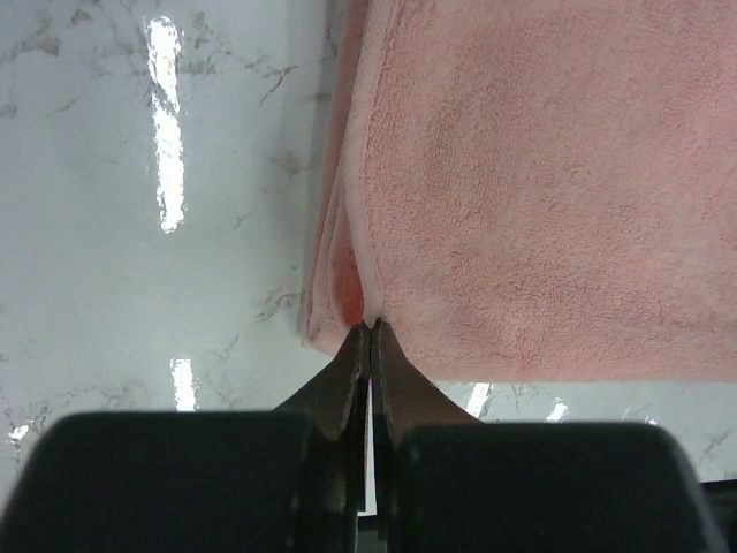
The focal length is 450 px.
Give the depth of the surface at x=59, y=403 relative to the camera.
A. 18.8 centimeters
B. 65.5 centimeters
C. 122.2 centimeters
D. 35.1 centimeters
A.
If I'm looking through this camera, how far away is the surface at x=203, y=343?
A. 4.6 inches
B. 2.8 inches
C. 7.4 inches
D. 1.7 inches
C.
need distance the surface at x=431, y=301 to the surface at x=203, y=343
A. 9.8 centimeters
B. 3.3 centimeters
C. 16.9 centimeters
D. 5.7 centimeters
A.
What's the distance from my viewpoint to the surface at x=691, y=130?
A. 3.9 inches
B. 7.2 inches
B.
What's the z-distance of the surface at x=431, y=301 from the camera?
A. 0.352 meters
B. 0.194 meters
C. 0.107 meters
B.
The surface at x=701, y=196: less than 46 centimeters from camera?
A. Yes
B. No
A.
